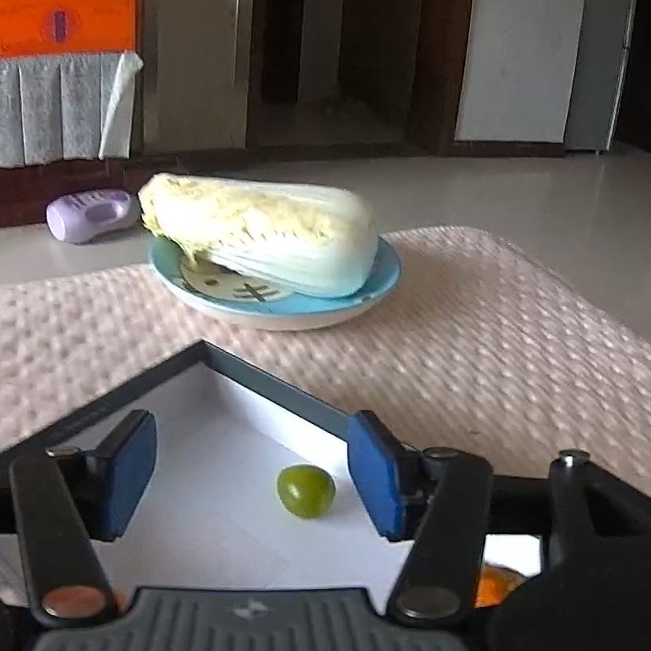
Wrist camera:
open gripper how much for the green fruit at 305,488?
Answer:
0.028 meters
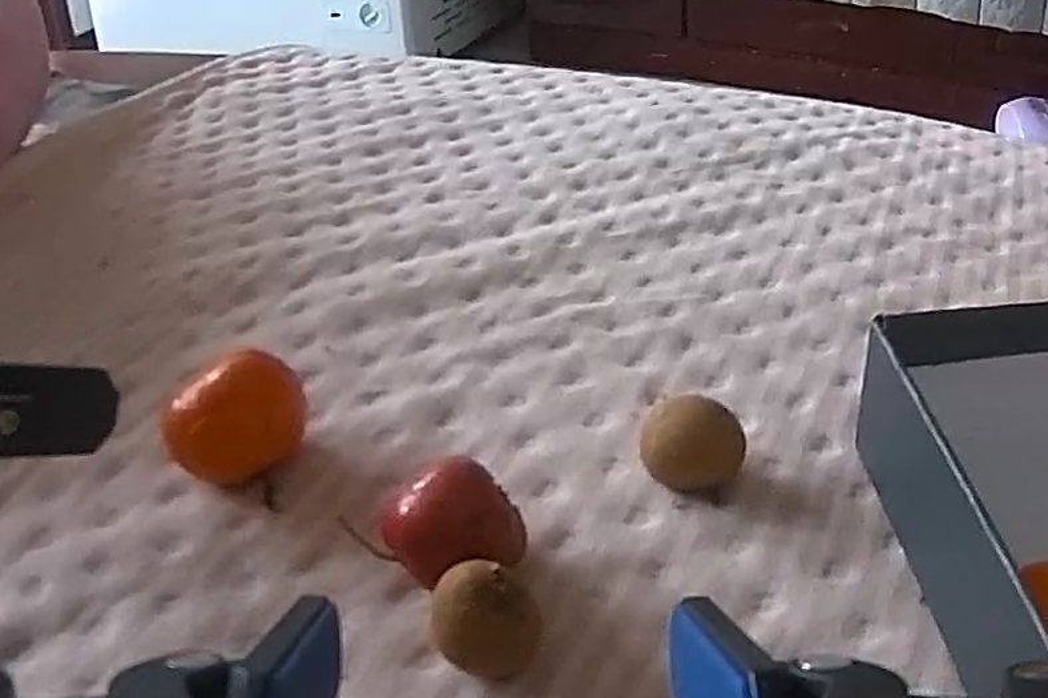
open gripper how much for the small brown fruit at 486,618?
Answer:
0.024 meters
